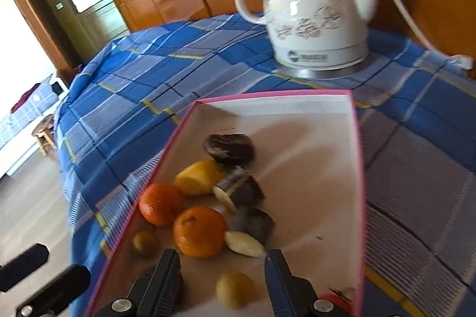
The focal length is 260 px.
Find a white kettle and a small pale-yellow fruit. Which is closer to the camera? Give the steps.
White kettle: at (317, 13), depth: about 25.2 cm
Small pale-yellow fruit: at (236, 290), depth: about 16.0 cm
Compare the depths: 16.0 < 25.2
Answer: small pale-yellow fruit
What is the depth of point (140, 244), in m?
0.211
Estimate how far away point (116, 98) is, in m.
0.514
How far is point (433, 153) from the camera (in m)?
0.194
